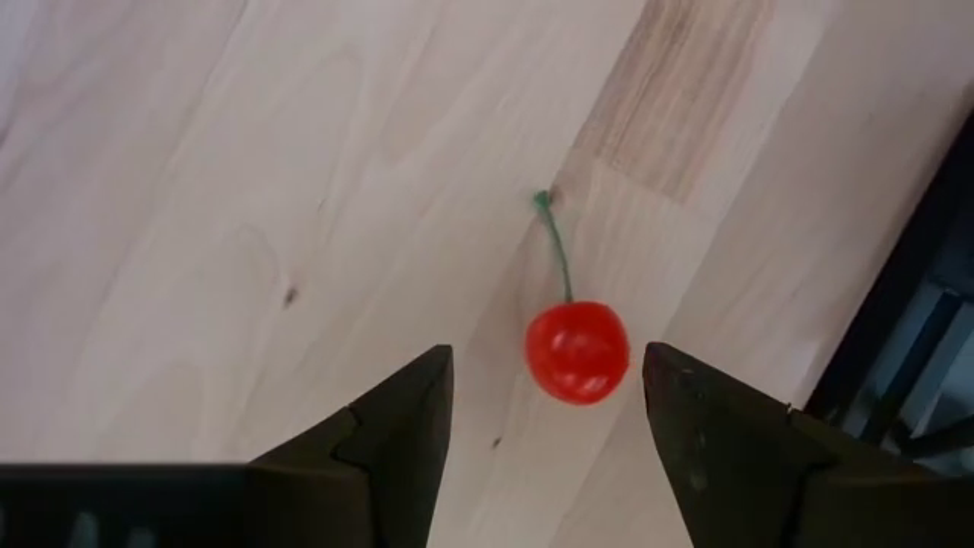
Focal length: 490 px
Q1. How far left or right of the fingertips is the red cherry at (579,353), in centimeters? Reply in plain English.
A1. The sideways correction needed to align the end effector with the red cherry at (579,353) is 1.1 cm right.

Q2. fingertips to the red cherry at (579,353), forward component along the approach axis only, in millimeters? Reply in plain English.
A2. Only counting the approach direction, the red cherry at (579,353) is forward of the fingertip plane by 9 mm.

